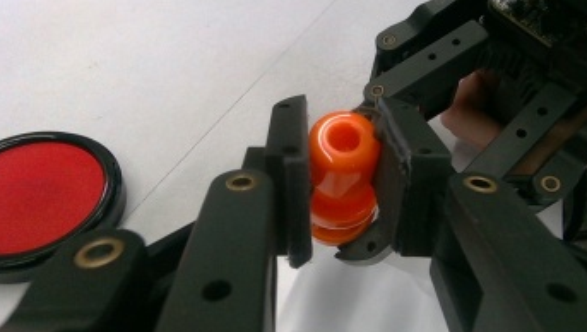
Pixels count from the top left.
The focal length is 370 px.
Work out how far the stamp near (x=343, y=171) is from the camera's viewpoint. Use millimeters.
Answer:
around 93 millimeters
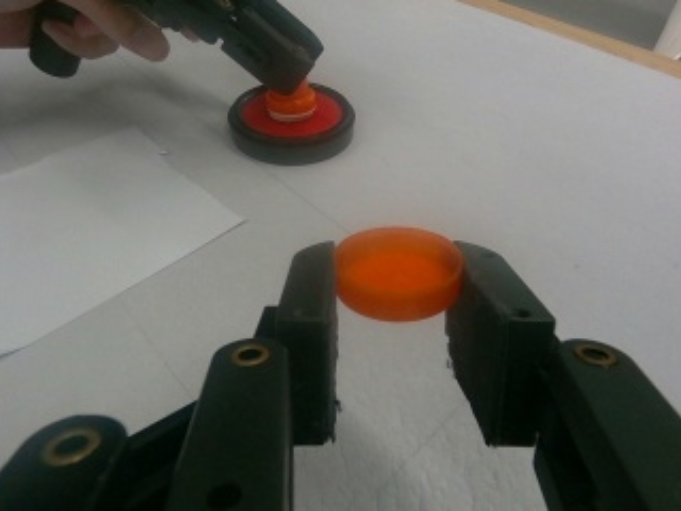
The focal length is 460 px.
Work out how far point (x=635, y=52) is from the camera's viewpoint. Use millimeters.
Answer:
around 412 millimeters
